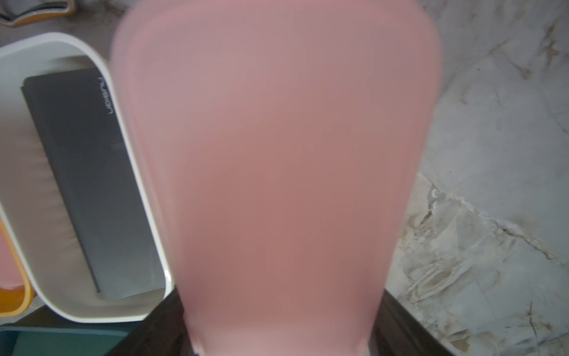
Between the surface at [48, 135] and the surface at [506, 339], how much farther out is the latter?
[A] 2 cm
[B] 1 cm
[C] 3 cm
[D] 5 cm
[D] 5 cm

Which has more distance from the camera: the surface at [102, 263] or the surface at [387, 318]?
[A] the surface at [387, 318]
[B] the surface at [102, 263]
[B] the surface at [102, 263]

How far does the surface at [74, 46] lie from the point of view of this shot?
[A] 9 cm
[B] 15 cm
[B] 15 cm

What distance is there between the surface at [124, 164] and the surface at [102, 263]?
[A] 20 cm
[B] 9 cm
[B] 9 cm

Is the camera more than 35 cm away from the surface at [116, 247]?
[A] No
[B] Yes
[A] No

